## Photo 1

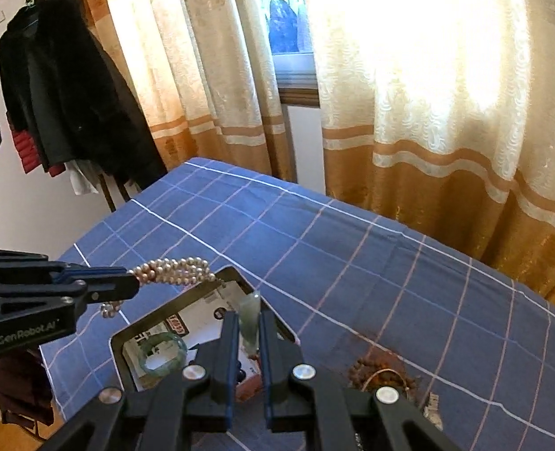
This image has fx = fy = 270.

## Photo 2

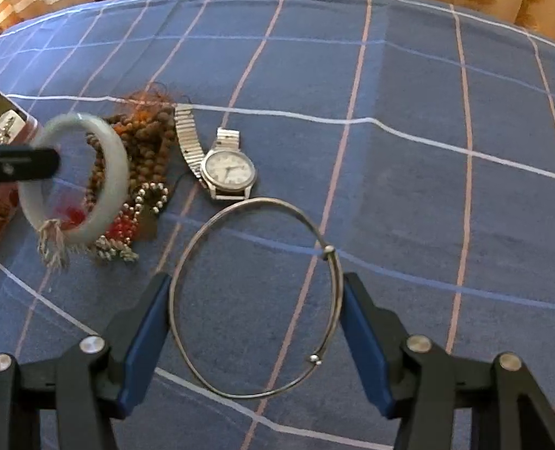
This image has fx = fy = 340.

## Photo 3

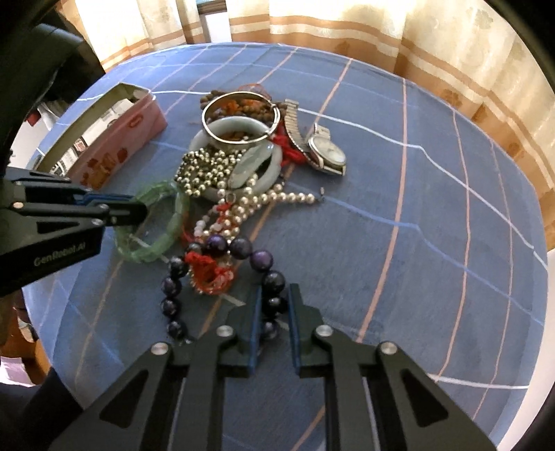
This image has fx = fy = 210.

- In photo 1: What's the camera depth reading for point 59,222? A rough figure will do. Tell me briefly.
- The camera is 1185 millimetres from point 59,222.
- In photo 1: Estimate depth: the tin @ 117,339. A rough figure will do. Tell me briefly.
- Roughly 289 millimetres from the viewpoint.
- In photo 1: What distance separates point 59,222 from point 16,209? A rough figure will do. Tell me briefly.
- That's roughly 288 millimetres.
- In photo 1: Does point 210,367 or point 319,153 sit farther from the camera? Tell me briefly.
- Farther: point 319,153
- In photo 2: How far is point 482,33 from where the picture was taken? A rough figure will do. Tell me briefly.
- 235 millimetres from the camera.
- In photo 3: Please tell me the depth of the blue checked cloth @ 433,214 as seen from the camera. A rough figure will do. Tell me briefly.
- Estimated at 138 millimetres.
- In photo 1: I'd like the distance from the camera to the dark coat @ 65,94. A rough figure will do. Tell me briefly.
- Roughly 697 millimetres from the viewpoint.
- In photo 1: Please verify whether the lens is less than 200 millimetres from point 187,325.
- No
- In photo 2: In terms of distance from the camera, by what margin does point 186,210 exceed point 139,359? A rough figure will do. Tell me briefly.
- My estimate is 131 millimetres.
